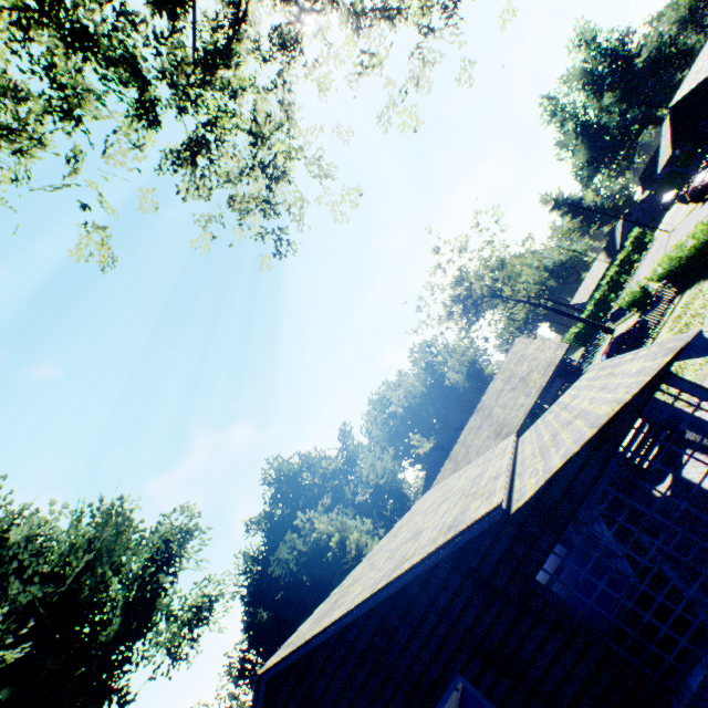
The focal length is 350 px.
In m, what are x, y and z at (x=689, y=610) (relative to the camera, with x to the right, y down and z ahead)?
(5.72, 4.36, 6.03)

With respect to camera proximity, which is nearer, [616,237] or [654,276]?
[654,276]

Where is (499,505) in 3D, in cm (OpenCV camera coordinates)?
(249, 259, 607)

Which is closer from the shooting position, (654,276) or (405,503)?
(654,276)

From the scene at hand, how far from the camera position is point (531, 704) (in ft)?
20.1

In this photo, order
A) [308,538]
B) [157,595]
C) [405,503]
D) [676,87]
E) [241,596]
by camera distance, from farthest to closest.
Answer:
[676,87], [405,503], [241,596], [308,538], [157,595]

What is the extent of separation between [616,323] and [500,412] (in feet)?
115

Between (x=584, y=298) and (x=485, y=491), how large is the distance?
257 feet

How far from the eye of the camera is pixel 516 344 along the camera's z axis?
20.1 m

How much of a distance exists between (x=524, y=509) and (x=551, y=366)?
10.6m

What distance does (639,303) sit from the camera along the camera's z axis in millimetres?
30188

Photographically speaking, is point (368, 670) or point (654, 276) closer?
point (368, 670)

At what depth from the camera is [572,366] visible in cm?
1488

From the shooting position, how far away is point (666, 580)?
6.93 m

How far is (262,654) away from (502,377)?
40584 millimetres

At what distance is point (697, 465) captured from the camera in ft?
34.4

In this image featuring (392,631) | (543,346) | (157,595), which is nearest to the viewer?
(392,631)

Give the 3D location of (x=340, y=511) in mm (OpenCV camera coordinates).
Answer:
(-1691, 19274, 43281)

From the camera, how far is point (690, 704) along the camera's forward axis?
520cm

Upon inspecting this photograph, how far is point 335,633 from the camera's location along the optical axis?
25.6 feet

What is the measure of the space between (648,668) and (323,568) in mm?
40697

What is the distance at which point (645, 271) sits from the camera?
43812 mm

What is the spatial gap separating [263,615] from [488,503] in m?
43.1
